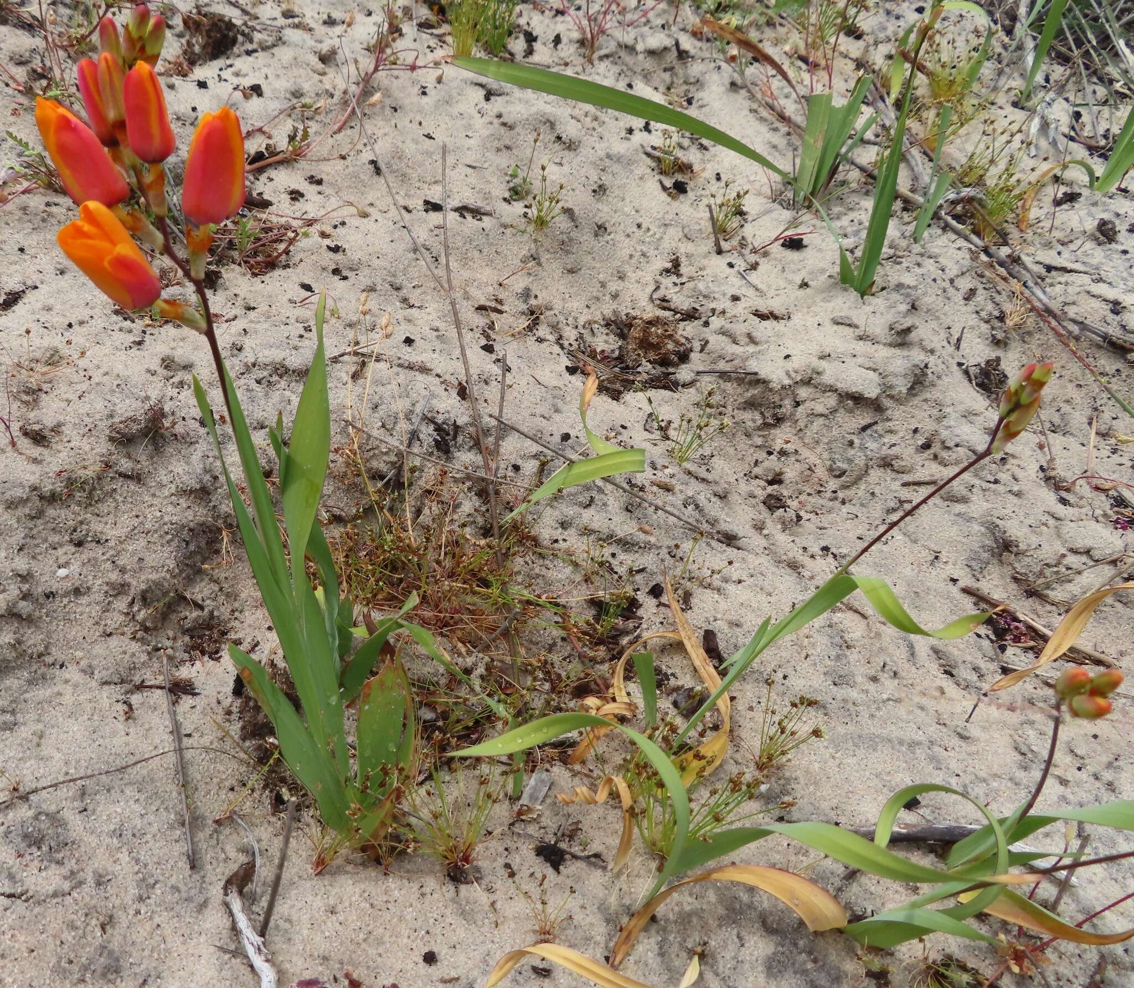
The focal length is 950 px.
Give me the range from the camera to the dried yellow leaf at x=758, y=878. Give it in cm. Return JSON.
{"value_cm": 39.0}
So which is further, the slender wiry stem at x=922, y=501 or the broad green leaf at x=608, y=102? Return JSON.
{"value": "broad green leaf"}
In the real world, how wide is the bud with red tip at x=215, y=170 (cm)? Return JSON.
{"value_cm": 1.9}
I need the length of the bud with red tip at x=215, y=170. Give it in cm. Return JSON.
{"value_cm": 3.9}
